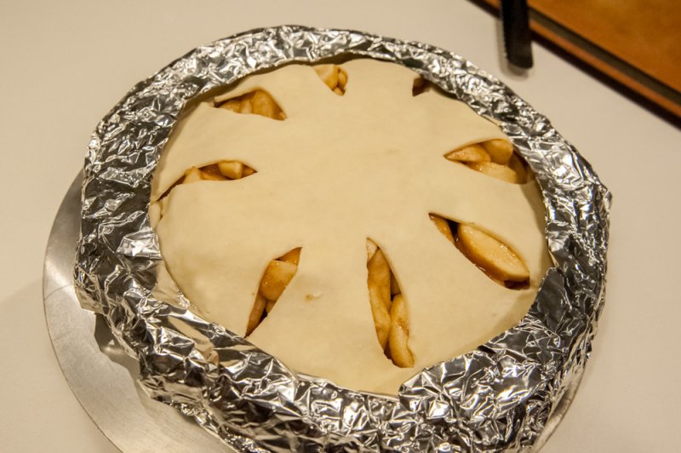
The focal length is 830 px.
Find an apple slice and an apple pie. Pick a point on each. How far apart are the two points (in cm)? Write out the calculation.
Apple slice: pixel (491, 255), depth ≈ 38.5 cm
Apple pie: pixel (351, 220), depth ≈ 37.7 cm
Difference across the image ≈ 6.8 cm
Depth difference = 38.5 - 37.7 = 0.8 cm
Distance = √(difference across the image² + depth difference²) = √(6.8² + 0.8²) = 6.8 cm
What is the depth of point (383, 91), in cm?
42.8
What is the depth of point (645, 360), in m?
0.438
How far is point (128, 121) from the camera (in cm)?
41.9
